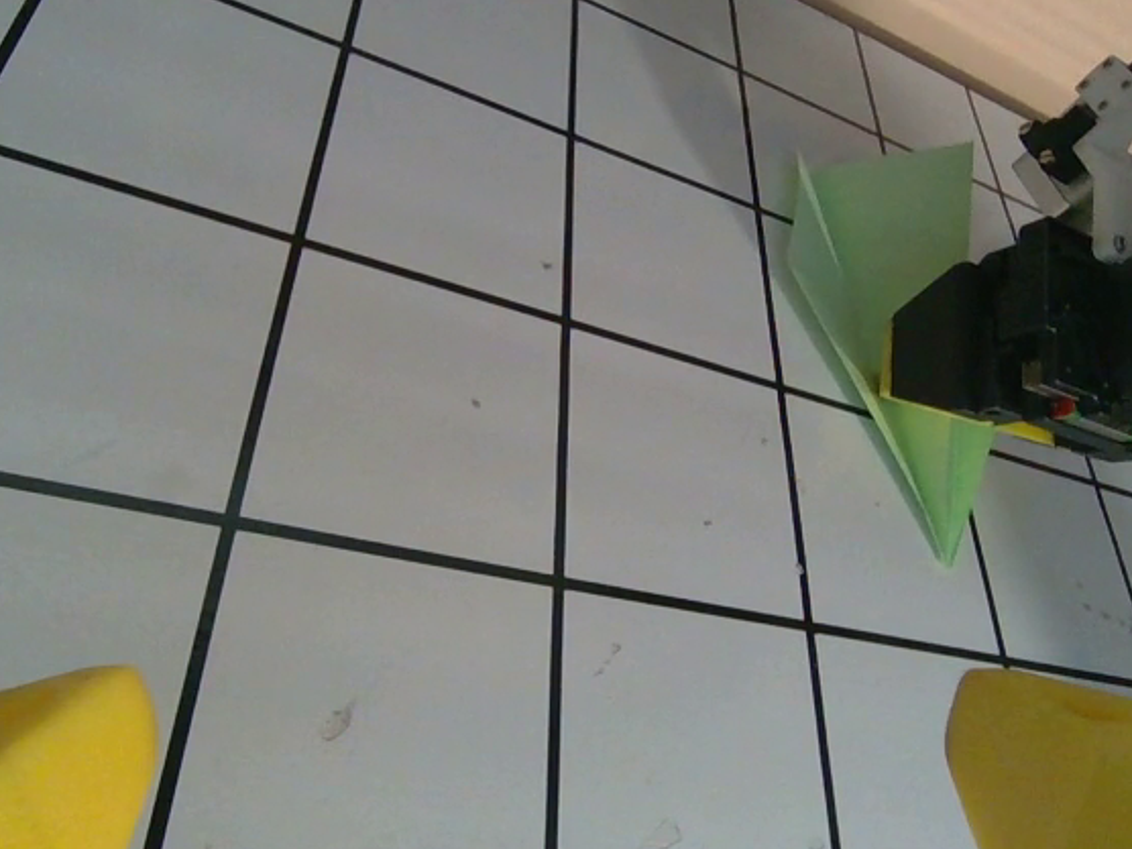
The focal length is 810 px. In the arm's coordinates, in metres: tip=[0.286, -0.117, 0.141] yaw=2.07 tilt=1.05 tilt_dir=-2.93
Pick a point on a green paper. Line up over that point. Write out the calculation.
Green paper: at (882, 227)
Spot straight below the gripper: (310, 796)
Gap right in the image ≈ 0.227 m
Gap up in the image ≈ 0.252 m
Image right, in the arm's axes = (cos(yaw), sin(yaw)) = (cos(2.07), sin(2.07)) = (-0.479, 0.878)
Image up, in the arm's axes = (-sin(yaw), cos(yaw)) = (-0.878, -0.479)
Move = gap right × image right + gap up × image up = 0.227 × (-0.479, 0.878) + 0.252 × (-0.878, -0.479) = (-0.330, 0.079) m
Goal = tip + move = (0.286, -0.117) + (-0.330, 0.079) = (-0.044, -0.038) m
Length of the move = √((-0.330)² + 0.079²) = 0.339 m
Lined up before the move (within 0.02 m)? 0.339 ≥ 0.02, so no
